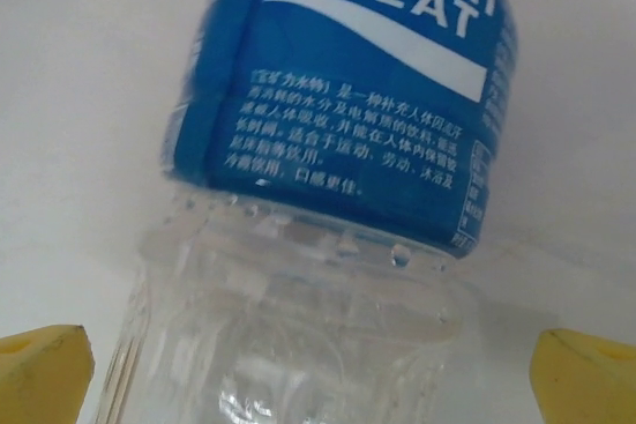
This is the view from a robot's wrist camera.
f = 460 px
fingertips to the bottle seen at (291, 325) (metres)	0.018
